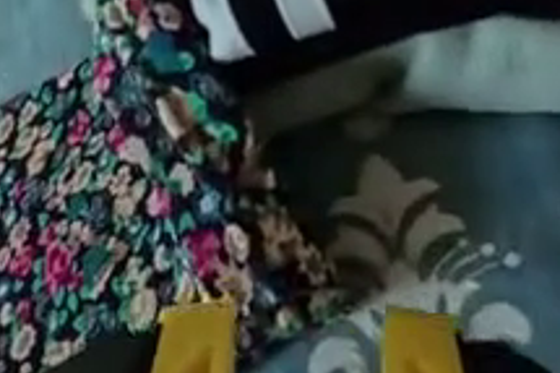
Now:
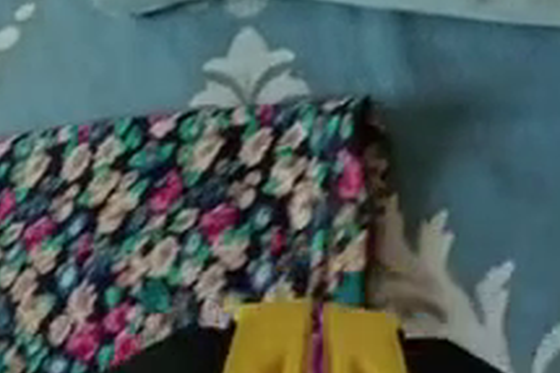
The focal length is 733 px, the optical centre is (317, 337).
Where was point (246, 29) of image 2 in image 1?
[372, 156]
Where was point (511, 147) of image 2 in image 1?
out of view
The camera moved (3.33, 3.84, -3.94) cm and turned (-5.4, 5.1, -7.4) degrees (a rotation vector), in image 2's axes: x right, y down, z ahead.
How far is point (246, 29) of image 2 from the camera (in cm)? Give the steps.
Same point in image 1: (372, 156)
Lens distortion: too large to triangulate
Estimated depth ≈ 26.6 cm
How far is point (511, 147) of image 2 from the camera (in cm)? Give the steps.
Same point in image 1: out of view, so can't triangulate
Estimated depth ≈ 23.4 cm
